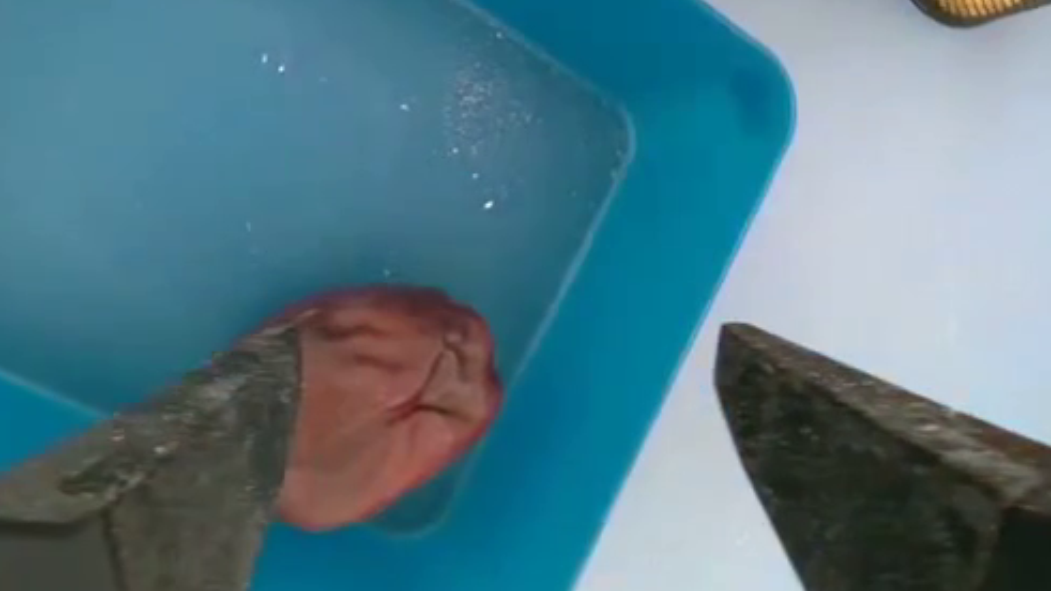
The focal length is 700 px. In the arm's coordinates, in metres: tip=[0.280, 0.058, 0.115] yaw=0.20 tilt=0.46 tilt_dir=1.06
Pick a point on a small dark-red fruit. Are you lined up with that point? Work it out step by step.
Small dark-red fruit: pixel (375, 403)
Where the gripper would land: (413, 300)
Gap right in the picture ≈ -0.012 m
Gap up in the picture ≈ -0.023 m
Picture right, in the arm's axes = (cos(yaw), sin(yaw)) = (cos(0.20), sin(0.20)) = (0.980, 0.199)
Picture up, in the arm's axes = (-sin(yaw), cos(yaw)) = (-0.199, 0.980)
Move = gap right * picture right + gap up * picture up = -0.012 * (0.980, 0.199) + (-0.023) * (-0.199, 0.980) = (-0.007, -0.025) m
Target = tip + move = (0.280, 0.058) + (-0.007, -0.025) = (0.273, 0.033) m
Distance to move = sqrt((-0.007)^2 + (-0.025)^2) = 0.026 m
Lined up (within 0.02 m)? 0.026 >= 0.02, so no
